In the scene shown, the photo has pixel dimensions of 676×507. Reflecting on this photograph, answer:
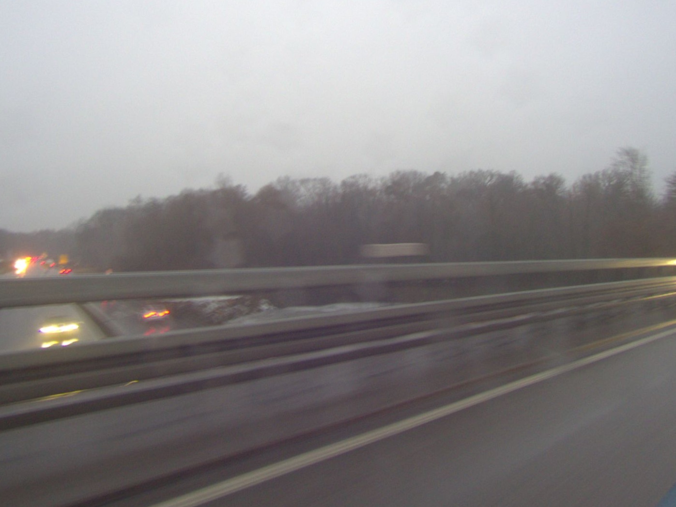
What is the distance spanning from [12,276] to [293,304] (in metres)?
3.25

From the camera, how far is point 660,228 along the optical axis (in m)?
27.2

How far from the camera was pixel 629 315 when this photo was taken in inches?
399

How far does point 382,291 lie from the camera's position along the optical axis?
222 inches

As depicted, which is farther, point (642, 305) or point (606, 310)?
point (642, 305)

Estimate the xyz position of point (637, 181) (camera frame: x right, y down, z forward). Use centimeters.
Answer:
(1765, -411, 2946)

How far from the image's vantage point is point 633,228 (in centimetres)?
2241

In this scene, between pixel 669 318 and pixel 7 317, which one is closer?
pixel 7 317

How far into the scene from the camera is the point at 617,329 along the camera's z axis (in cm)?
844

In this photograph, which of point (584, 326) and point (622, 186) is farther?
point (622, 186)

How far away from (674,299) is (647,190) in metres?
17.3

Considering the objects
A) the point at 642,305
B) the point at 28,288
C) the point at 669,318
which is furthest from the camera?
the point at 642,305

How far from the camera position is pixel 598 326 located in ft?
28.6

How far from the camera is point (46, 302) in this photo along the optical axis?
3.08 m

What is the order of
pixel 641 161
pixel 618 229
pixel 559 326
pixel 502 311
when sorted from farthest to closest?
pixel 641 161, pixel 618 229, pixel 559 326, pixel 502 311

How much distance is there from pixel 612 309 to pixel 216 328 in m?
36.4

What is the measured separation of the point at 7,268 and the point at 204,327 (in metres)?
42.2

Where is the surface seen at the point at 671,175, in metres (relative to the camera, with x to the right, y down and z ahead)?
(25.16, -5.72, 37.81)

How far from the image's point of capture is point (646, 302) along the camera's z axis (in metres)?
12.2

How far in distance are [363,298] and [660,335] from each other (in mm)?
5340

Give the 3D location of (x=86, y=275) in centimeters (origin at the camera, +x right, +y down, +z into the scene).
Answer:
(-177, 15, 328)

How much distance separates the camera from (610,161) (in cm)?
2989

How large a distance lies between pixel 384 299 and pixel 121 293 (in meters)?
3.55
